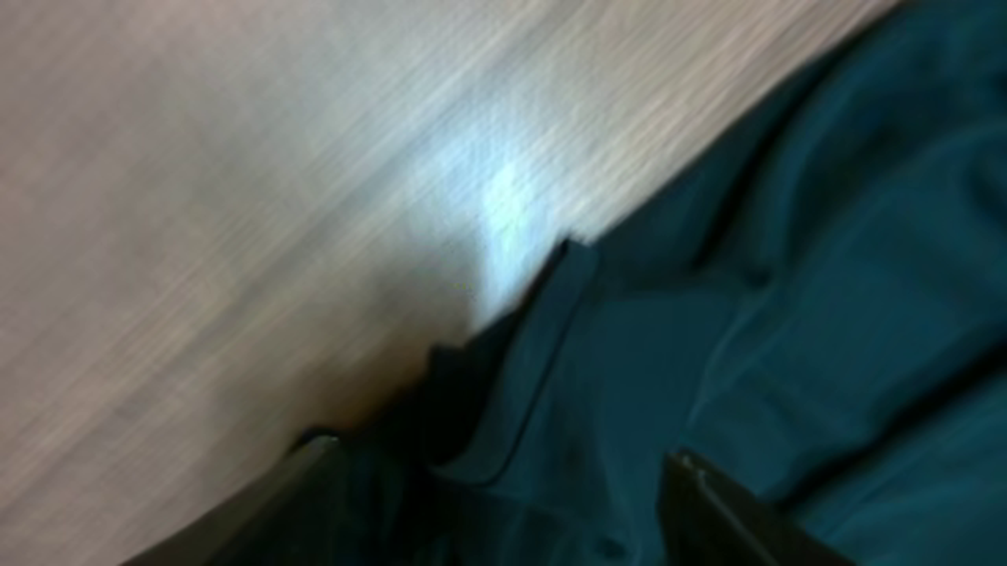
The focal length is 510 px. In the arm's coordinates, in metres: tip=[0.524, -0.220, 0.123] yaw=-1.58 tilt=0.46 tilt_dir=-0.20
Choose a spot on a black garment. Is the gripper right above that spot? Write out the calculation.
Black garment: at (767, 332)
Going straight down, the gripper lands at: (474, 361)
Offset right in the image: about 0.127 m
Offset up in the image: about 0.013 m
Image right, in the arm's axes = (cos(yaw), sin(yaw)) = (cos(-1.58), sin(-1.58)) = (-0.009, -1.000)
Image up, in the arm's axes = (-sin(yaw), cos(yaw)) = (1.000, -0.009)
Move = offset right * image right + offset up * image up = 0.127 * (-0.009, -1.000) + 0.013 * (1.000, -0.009) = (0.012, -0.127) m
Goal = tip + move = (0.524, -0.220) + (0.012, -0.127) = (0.536, -0.347) m
Distance to move = sqrt(0.012^2 + (-0.127)^2) = 0.128 m
Lined up (within 0.02 m)? 0.128 >= 0.02, so no
